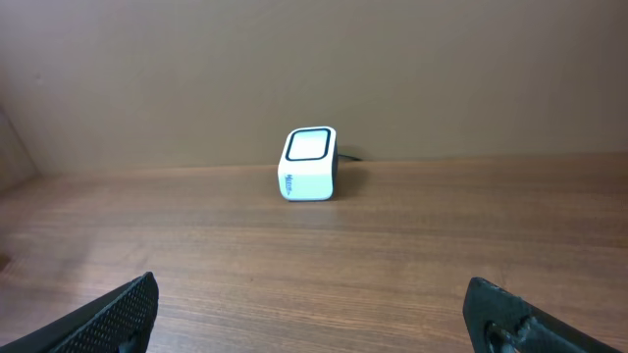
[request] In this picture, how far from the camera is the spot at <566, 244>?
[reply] 34.6 centimeters
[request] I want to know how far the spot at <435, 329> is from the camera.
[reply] 27.9 centimeters
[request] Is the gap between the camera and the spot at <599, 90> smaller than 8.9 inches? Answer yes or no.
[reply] no
